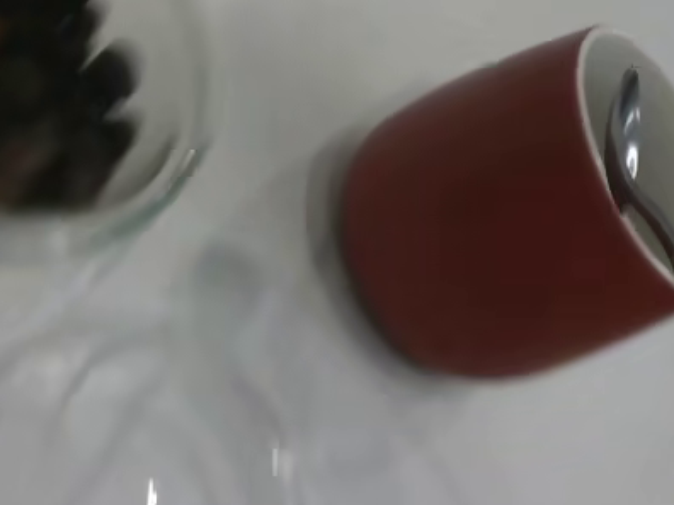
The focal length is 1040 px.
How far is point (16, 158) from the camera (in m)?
0.15
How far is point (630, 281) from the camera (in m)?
0.26
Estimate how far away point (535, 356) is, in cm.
28.5
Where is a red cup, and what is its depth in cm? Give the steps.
Location: (492, 254)
Opposite edges: (470, 73), (586, 353)
Size in the image = √((586 − 470)² + (353 − 73)²) = 303 px
Actual size ≈ 8.3 cm
Distance = focal length × actual size / size in the image = 1040 × 8.3 / 303 = 28.5 cm
